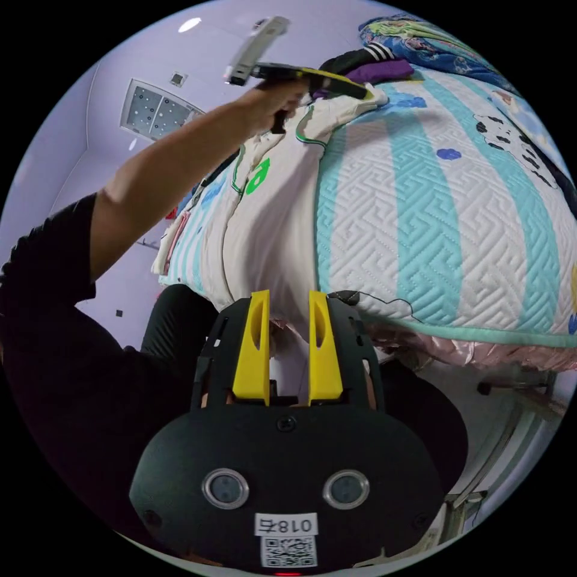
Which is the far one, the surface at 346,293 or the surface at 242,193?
surface at 242,193
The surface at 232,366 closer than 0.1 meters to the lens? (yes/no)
yes
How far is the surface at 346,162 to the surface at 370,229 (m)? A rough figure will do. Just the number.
0.13
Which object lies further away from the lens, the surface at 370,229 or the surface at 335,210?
surface at 335,210
